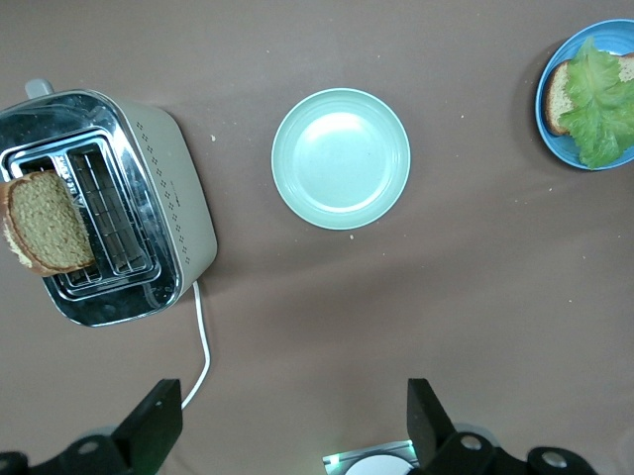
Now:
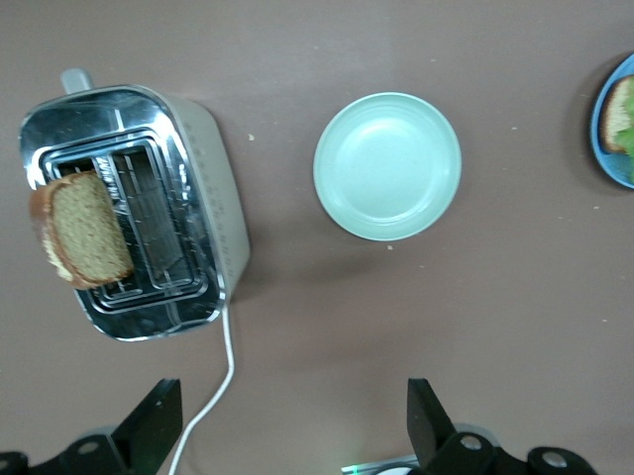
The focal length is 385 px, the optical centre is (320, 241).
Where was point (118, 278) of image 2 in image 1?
[80, 267]
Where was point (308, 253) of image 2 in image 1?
[274, 245]
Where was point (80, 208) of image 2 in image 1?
[41, 202]
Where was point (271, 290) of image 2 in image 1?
[242, 282]
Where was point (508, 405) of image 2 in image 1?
[481, 388]
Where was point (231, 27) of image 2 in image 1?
[188, 37]
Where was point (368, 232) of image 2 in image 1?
[328, 222]
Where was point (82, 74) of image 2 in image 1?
[44, 83]
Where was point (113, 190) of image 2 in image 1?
[71, 185]
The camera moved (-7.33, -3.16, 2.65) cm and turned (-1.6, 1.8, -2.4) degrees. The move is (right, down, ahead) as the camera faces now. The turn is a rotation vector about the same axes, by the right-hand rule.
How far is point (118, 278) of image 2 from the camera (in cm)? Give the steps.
Same point in image 1: (80, 267)
Lens distortion: small
With the camera's turn undone = (80, 267) rotated by (1.6, -1.8, 2.4) degrees = (62, 246)
Disparity in x = 62 - 118 = -56 px
Pixels from centre = 62 - 320 = -258 px
Depth = (focal length * move right - pixels from centre * move ahead) / disparity = (385 * (-7.33) - (-258) * 2.65) / (-56) = (-2822.05 - (-683.7)) / (-56) = -2138.35 / (-56) = 38.2 cm
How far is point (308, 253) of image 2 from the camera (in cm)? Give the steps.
Same point in image 1: (274, 245)
Lens distortion: small
With the camera's turn undone = (274, 245) rotated by (1.6, -1.8, 2.4) degrees = (262, 232)
Disparity in x = 262 - 308 = -46 px
Pixels from centre = 262 - 320 = -58 px
Depth = (focal length * move right - pixels from centre * move ahead) / disparity = (385 * (-7.33) - (-58) * 2.65) / (-46) = (-2822.05 - (-153.7)) / (-46) = -2668.35 / (-46) = 58.0 cm
